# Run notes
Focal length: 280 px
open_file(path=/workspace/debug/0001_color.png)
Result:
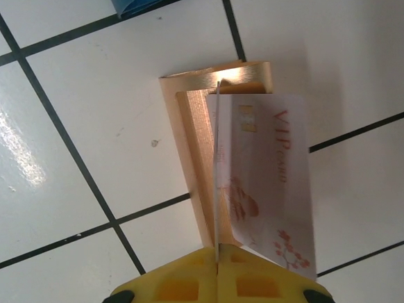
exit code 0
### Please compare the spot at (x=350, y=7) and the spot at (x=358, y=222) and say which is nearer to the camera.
Of the spot at (x=350, y=7) and the spot at (x=358, y=222), the one in front from the camera's view is the spot at (x=350, y=7).

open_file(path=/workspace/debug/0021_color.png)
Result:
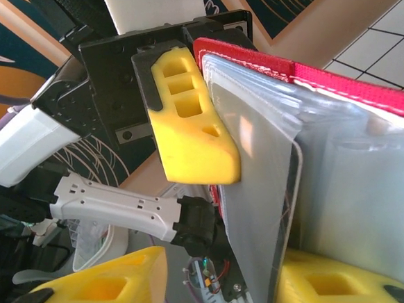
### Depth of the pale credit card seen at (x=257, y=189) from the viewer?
The depth at the pale credit card seen at (x=257, y=189) is 0.083m.

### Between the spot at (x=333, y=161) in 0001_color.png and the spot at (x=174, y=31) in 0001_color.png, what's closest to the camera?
In the comparison between the spot at (x=333, y=161) in 0001_color.png and the spot at (x=174, y=31) in 0001_color.png, the closer to the camera is the spot at (x=174, y=31) in 0001_color.png.

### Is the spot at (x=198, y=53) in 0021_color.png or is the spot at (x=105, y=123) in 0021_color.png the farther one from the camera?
When the spot at (x=198, y=53) in 0021_color.png and the spot at (x=105, y=123) in 0021_color.png are compared by camera distance, the farther is the spot at (x=105, y=123) in 0021_color.png.

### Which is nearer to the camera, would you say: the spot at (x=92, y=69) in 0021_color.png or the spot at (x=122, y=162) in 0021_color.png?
Weighing the spot at (x=92, y=69) in 0021_color.png against the spot at (x=122, y=162) in 0021_color.png for camera distance, the nearer is the spot at (x=92, y=69) in 0021_color.png.

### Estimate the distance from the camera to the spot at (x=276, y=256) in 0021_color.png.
The spot at (x=276, y=256) in 0021_color.png has a depth from the camera of 0.077m.

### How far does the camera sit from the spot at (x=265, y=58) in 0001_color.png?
From where the picture was taken, the spot at (x=265, y=58) in 0001_color.png is about 0.143m away.

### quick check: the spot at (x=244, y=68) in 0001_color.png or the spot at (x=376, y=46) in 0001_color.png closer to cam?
The spot at (x=244, y=68) in 0001_color.png and the spot at (x=376, y=46) in 0001_color.png differ in depth, and the closer of them is the spot at (x=244, y=68) in 0001_color.png.

